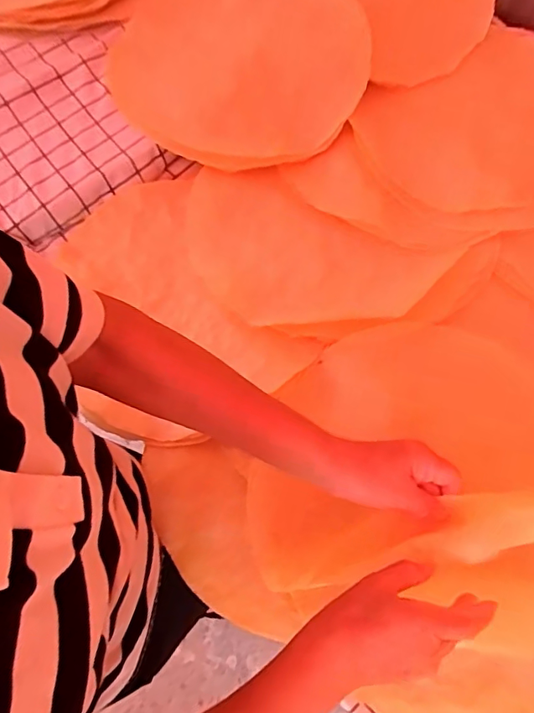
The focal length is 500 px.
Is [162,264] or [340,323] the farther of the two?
[162,264]

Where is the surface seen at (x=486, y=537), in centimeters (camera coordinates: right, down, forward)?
(17.2, 14.2, 36.6)

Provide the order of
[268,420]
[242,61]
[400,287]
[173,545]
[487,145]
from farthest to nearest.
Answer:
1. [242,61]
2. [487,145]
3. [400,287]
4. [173,545]
5. [268,420]

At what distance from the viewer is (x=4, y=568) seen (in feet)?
0.644

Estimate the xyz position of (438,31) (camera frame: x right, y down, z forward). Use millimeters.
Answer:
(275, -507, 817)

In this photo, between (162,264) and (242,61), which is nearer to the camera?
(162,264)

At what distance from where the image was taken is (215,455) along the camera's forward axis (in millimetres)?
544

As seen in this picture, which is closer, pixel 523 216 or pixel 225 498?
pixel 225 498

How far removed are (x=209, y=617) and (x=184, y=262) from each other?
88.5 centimetres

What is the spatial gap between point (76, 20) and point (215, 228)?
40.6cm

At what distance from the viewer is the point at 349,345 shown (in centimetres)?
56.6

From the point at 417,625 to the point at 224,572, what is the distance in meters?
0.242

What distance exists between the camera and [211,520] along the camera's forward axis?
522mm

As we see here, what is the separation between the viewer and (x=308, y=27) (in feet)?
2.443

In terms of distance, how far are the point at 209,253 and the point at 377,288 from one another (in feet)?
0.703

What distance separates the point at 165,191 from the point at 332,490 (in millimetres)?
480

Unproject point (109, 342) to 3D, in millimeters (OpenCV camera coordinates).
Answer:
(-116, -8, 379)

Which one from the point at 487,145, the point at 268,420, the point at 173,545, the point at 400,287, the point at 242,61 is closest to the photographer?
the point at 268,420

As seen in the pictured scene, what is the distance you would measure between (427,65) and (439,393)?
1.988 ft

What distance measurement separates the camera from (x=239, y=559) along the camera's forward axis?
0.503 meters

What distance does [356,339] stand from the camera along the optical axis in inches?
22.22

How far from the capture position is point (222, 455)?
0.543m

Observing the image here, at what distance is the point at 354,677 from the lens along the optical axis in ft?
1.024
